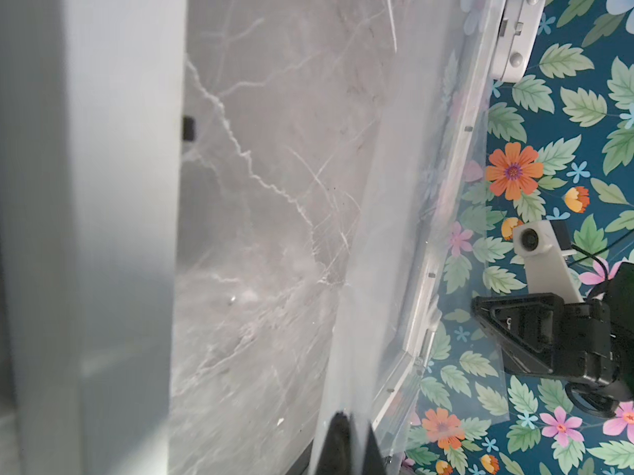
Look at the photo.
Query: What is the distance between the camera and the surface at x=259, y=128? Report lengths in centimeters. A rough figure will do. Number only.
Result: 12
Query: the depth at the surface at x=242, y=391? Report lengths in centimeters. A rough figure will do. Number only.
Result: 15
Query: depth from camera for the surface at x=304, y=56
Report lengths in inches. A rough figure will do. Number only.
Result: 5
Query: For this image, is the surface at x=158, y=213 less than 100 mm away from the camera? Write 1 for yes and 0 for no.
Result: 1
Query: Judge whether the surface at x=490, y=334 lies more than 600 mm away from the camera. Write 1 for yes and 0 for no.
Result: 0
